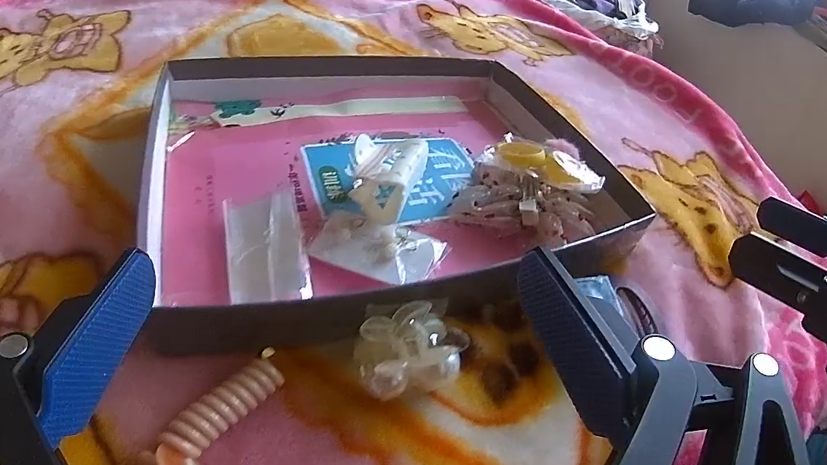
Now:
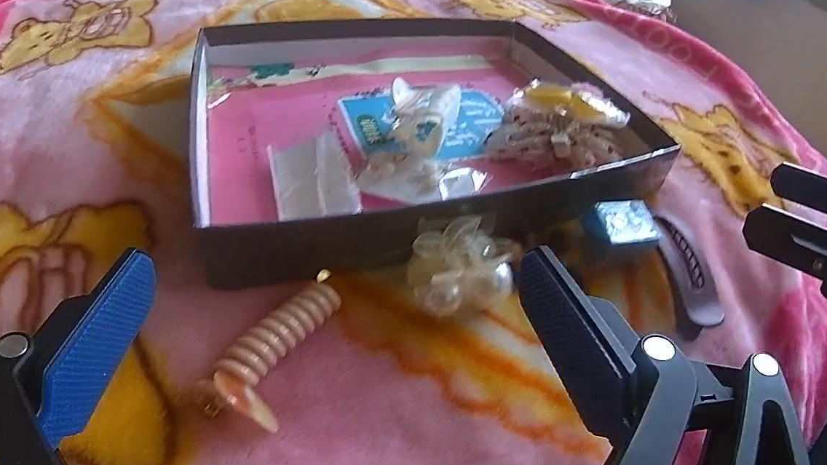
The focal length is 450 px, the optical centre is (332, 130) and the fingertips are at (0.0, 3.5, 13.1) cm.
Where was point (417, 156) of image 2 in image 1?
[375, 223]
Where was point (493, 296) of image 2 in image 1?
[440, 381]
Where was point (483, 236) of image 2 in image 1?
[435, 319]
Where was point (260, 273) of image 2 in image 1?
[208, 344]
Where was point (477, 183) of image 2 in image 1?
[436, 254]
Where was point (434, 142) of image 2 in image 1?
[395, 208]
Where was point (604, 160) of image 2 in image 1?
[572, 231]
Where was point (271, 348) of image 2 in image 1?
[212, 425]
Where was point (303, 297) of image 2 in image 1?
[245, 375]
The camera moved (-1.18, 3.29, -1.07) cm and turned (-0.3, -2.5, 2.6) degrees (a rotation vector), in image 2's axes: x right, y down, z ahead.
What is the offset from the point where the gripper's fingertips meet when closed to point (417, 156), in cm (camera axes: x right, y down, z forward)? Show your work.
In image 1: (375, 223)
Lens distortion: small
Corrected for the turn = (375, 223) rotated by (0.3, 2.5, -2.6) degrees = (399, 219)
Parallax in y = 219 − 156 = 63 px
Pixels from centre = 219 − 130 = 89 px
Depth = (focal length × move down − pixels from centre × move ahead) ÷ parallax = (450 × 3.29 − 89 × (-1.07)) ÷ 63 = (1480.5 − (-95.23)) ÷ 63 = 1575.73 ÷ 63 = 25.0 cm
Right of the camera = (x − centre x) × depth ÷ focal length = (417 − 332) × 25.0 ÷ 450 = 4.7 cm
Down from the camera = (y − centre y) × depth ÷ focal length = (156 − 130) × 25.0 ÷ 450 = 1.4 cm
Offset = (right, down, depth) − fingertips = (4.7, 1.4, 25.0) − (0.0, 3.5, 13.1) = (4.7, -2.1, 11.9) cm
Between the fingers? no
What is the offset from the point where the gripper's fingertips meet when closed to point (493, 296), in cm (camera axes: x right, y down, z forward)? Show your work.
In image 1: (440, 381)
Lens distortion: too large to triangulate
Depth ≈ 17.5 cm
Right of the camera ≈ 6.9 cm
Down from the camera ≈ 7.1 cm
Offset = (right, down, depth) − fingertips = (6.9, 7.1, 17.5) − (0.0, 3.5, 13.1) = (6.9, 3.6, 4.4) cm
Between the fingers? no
